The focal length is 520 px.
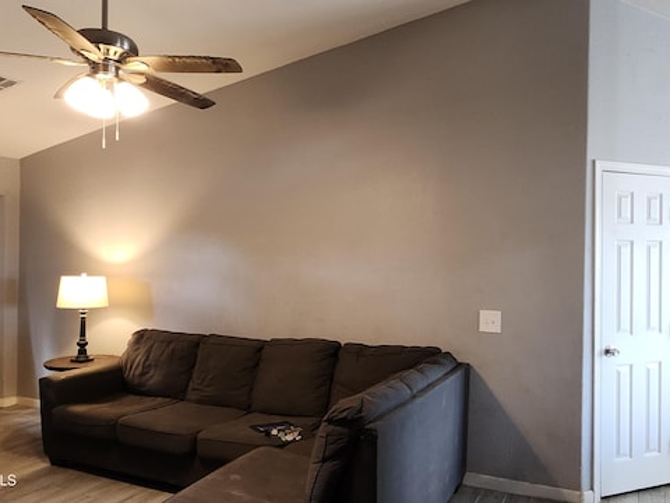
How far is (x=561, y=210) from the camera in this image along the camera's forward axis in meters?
3.11

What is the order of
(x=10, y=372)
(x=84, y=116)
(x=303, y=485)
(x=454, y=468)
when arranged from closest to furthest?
(x=303, y=485), (x=454, y=468), (x=84, y=116), (x=10, y=372)

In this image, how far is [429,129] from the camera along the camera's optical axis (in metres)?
3.53

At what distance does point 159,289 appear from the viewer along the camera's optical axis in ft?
15.0

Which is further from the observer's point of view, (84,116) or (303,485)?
(84,116)

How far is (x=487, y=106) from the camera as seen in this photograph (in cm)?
335

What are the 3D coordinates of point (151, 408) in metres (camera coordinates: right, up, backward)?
(-1.25, -1.07, -3.69)

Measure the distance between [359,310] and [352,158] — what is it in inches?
43.4

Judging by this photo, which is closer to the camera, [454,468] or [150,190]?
[454,468]

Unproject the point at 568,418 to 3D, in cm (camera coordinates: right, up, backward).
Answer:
(141, -101, -305)

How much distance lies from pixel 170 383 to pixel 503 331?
245cm

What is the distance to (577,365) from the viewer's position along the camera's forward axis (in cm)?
304

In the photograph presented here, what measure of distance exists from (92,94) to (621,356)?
323 cm

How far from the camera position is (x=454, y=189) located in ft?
11.3

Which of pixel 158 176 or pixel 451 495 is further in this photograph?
pixel 158 176

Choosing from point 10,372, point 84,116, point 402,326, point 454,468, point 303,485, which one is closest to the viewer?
point 303,485

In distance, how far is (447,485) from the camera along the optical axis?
2877 mm

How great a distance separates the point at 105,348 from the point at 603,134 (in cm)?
436

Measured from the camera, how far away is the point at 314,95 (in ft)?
13.0

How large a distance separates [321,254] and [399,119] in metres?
1.13

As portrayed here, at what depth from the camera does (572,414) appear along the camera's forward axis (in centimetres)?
304

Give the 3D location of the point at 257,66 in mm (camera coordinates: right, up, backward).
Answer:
(-586, 1417, -4061)

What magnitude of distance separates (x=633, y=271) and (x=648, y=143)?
82cm
